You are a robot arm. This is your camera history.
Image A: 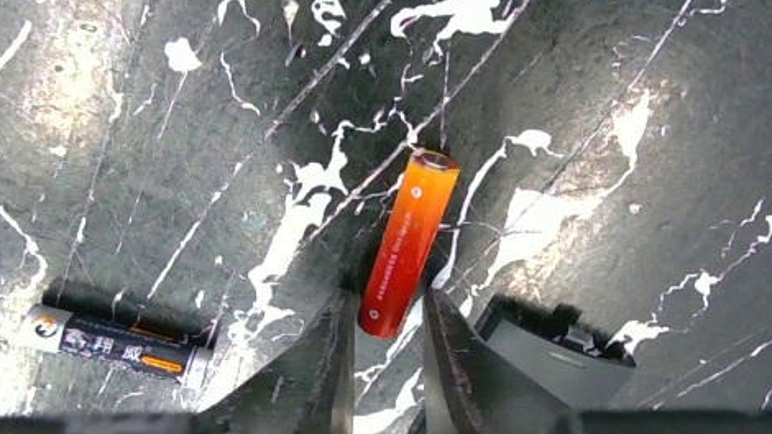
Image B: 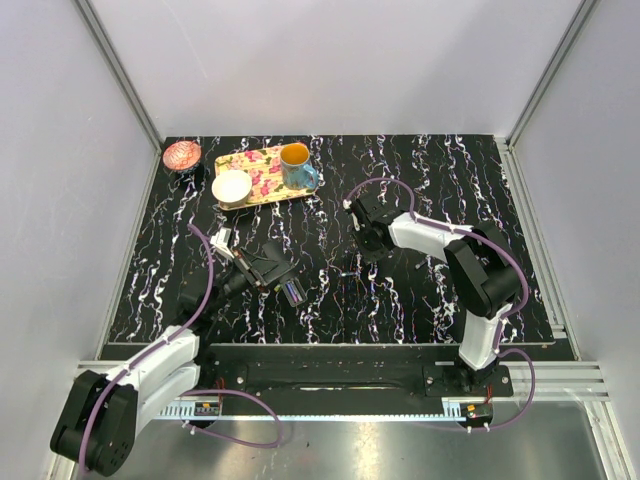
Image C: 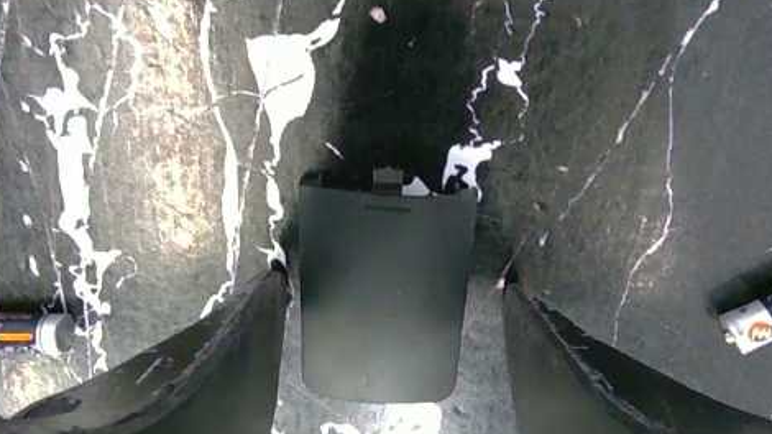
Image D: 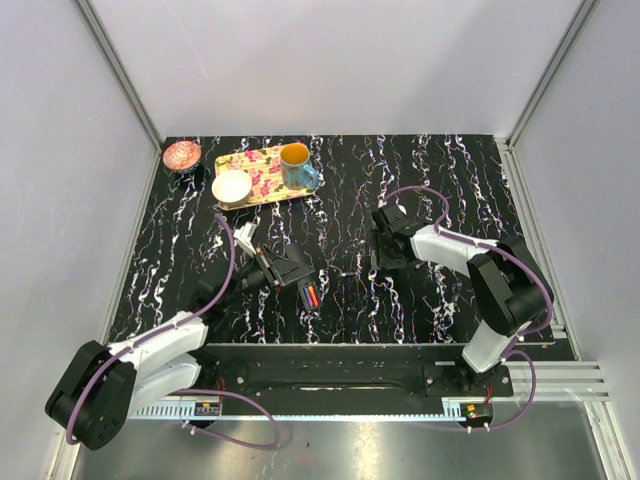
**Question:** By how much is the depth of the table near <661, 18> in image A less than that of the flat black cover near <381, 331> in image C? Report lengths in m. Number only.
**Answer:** 0.029

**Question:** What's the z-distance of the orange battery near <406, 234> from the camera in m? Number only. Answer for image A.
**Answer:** 0.133

